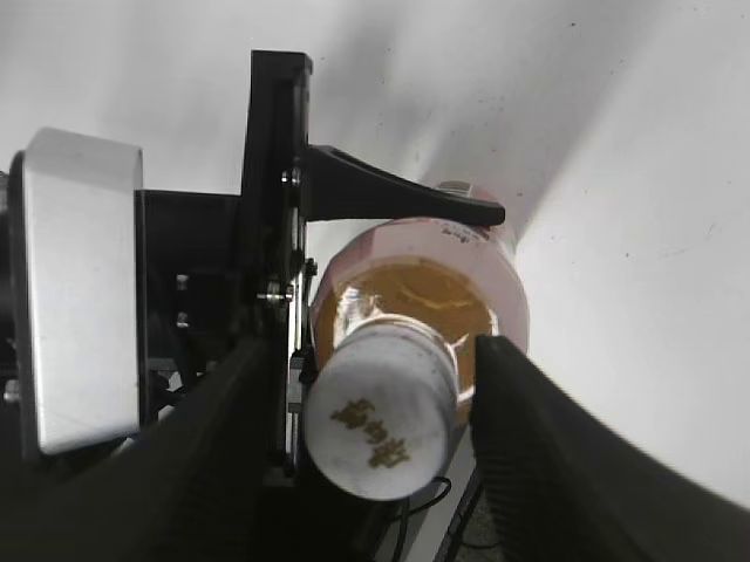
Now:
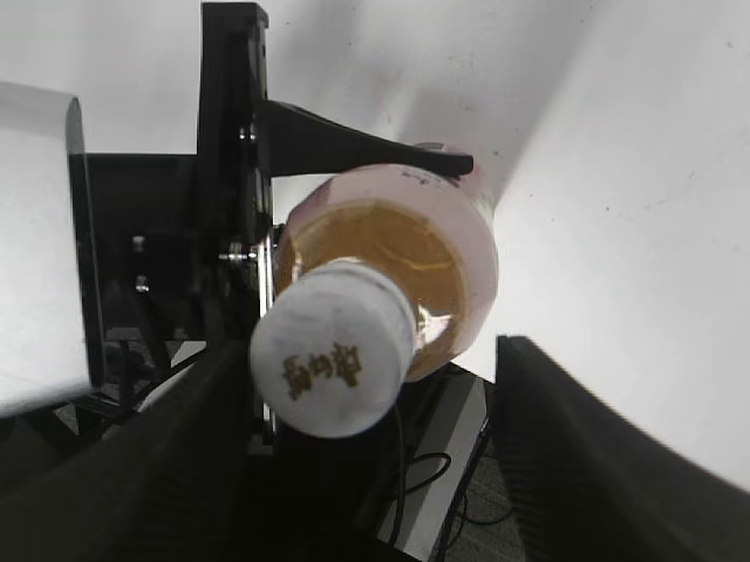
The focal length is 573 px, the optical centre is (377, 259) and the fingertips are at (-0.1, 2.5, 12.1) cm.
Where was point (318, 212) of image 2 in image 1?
[362, 266]
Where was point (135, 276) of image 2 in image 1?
[176, 313]
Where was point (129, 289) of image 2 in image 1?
[169, 324]
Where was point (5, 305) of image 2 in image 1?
[67, 351]
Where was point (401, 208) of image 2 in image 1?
[443, 268]
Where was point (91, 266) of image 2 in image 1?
[142, 309]
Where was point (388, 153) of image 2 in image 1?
[426, 204]
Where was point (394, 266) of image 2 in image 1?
[435, 322]
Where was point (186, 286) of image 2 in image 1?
[226, 325]
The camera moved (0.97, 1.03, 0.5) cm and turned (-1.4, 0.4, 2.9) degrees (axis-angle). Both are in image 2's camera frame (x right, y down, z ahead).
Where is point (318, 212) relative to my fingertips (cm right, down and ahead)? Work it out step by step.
Match in image 1: (362, 266)
Lens distortion: small
Without the rotation = (362, 266) rotated by (1.4, -0.4, -2.9) degrees = (358, 253)
Parallax in y = 253 - 212 = 41 px
Pixels from centre = 253 - 259 = -6 px
Depth = (focal length * move down - pixels from centre * move ahead) / parallax = (573 * 1.03 - (-6) * 0.5) / 41 = (590.19 - (-3)) / 41 = 593.19 / 41 = 14.5 cm
Right of the camera = (x - centre x) * depth / focal length = (318 - 377) * 14.5 / 573 = -1.5 cm
Down from the camera = (y - centre y) * depth / focal length = (212 - 259) * 14.5 / 573 = -1.2 cm
Offset = (right, down, depth) - fingertips = (-1.5, -1.2, 14.5) - (-0.1, 2.5, 12.1) = (-1.4, -3.7, 2.4) cm
If I closed now, would that point be between the fingertips? no
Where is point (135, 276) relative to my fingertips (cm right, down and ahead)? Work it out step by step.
Match in image 1: (176, 313)
Lens distortion: small
Without the rotation = (176, 313) rotated by (1.4, -0.4, -2.9) degrees = (175, 309)
Parallax in x = 175 - 135 = 40 px
Pixels from centre = 175 - 377 = -202 px
Depth = (focal length * move right - pixels from centre * move ahead) / parallax = (573 * 0.97 - (-202) * 0.5) / 40 = (555.81 - (-101)) / 40 = 656.81 / 40 = 16.4 cm
Right of the camera = (x - centre x) * depth / focal length = (135 - 377) * 16.4 / 573 = -6.9 cm
Down from the camera = (y - centre y) * depth / focal length = (276 - 259) * 16.4 / 573 = 0.5 cm
Offset = (right, down, depth) - fingertips = (-6.9, 0.5, 16.4) - (-0.1, 2.5, 12.1) = (-6.8, -2.0, 4.3) cm
If I closed now, would that point be between the fingertips? no
